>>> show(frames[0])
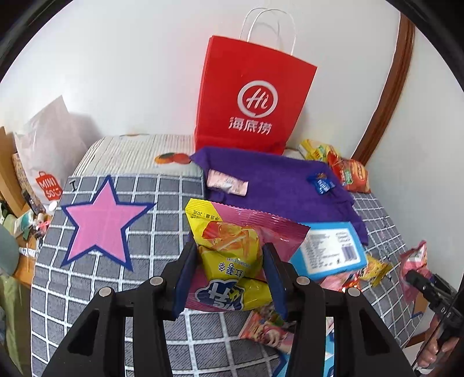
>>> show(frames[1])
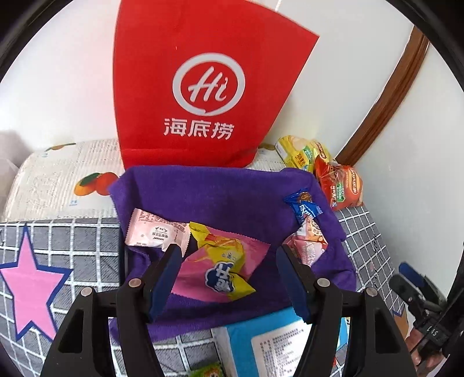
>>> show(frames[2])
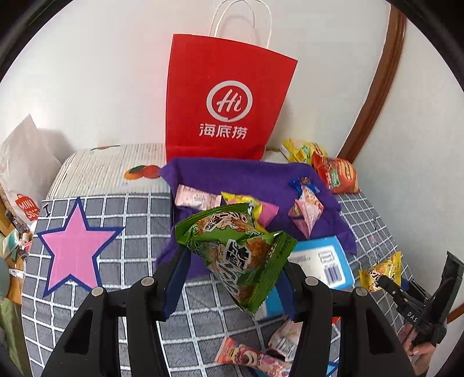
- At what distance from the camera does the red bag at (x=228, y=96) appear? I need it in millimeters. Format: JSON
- {"answer_mm": 275}
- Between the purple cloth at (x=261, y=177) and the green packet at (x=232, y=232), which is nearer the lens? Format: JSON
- {"answer": "green packet"}
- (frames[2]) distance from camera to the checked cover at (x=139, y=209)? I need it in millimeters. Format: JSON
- {"answer_mm": 272}
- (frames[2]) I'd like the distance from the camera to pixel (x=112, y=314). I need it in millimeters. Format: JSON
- {"answer_mm": 57}
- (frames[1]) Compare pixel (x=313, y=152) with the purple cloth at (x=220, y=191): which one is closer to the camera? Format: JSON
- {"answer": "purple cloth at (x=220, y=191)"}
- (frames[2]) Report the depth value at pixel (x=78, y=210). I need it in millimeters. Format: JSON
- {"answer_mm": 234}
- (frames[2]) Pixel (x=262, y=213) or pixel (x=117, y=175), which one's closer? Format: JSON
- {"answer": "pixel (x=262, y=213)"}
